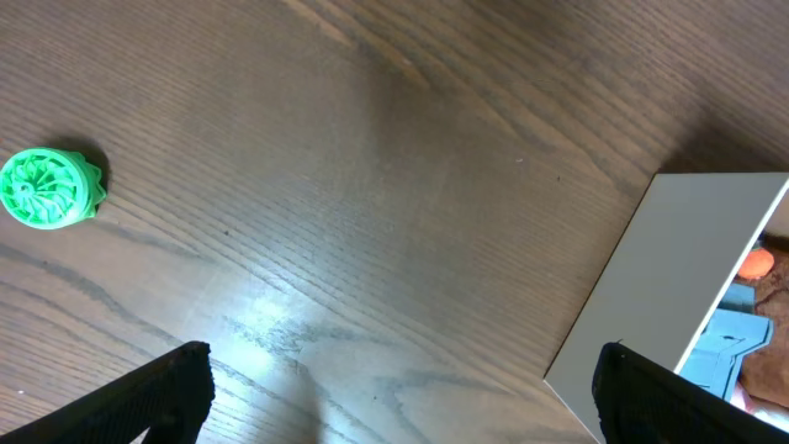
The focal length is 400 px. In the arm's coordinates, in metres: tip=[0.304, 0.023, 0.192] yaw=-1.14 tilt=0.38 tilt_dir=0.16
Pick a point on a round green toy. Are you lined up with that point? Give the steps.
Round green toy: pixel (53, 191)
Where the gripper would land: (366, 244)
Gap right in the picture ≈ -0.199 m
Gap up in the picture ≈ 0.039 m
Picture right, in the arm's axes = (cos(yaw), sin(yaw)) = (cos(-1.14), sin(-1.14)) = (0.418, -0.909)
Picture up, in the arm's axes = (-sin(yaw), cos(yaw)) = (0.909, 0.418)
Move = gap right × picture right + gap up × picture up = -0.199 × (0.418, -0.909) + 0.039 × (0.909, 0.418) = (-0.048, 0.197) m
New position = tip + move = (0.304, 0.023) + (-0.048, 0.197) = (0.256, 0.220) m
Length of the move = √((-0.048)² + 0.197²) = 0.203 m
Lined up (within 0.02 m)? 0.203 ≥ 0.02, so no
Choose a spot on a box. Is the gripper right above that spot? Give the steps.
Box: pixel (705, 213)
Where the gripper would land: (366, 244)
Gap right in the picture ≈ 0.209 m
Gap up in the picture ≈ 0.027 m
Picture right, in the arm's axes = (cos(yaw), sin(yaw)) = (cos(-1.14), sin(-1.14)) = (0.418, -0.909)
Picture up, in the arm's axes = (-sin(yaw), cos(yaw)) = (0.909, 0.418)
Move = gap right × picture right + gap up × picture up = 0.209 × (0.418, -0.909) + 0.027 × (0.909, 0.418) = (0.112, -0.179) m
New position = tip + move = (0.304, 0.023) + (0.112, -0.179) = (0.416, -0.156) m
Length of the move = √(0.112² + (-0.179)²) = 0.211 m
Lined up (within 0.02 m)? 0.211 ≥ 0.02, so no
